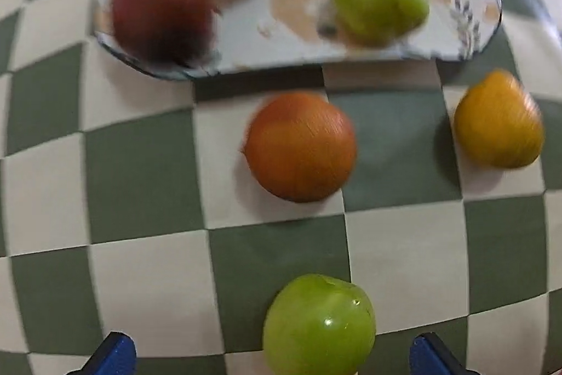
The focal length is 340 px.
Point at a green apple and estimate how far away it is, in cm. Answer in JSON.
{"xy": [318, 333], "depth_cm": 14.5}
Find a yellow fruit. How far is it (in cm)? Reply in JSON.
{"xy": [499, 119], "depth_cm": 13.6}
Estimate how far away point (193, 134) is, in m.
0.189
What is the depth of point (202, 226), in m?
0.190
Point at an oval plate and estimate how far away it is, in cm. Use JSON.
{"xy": [247, 51], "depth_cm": 17.6}
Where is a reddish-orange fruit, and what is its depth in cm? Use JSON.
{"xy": [302, 147], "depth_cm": 13.7}
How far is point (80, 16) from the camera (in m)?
0.187
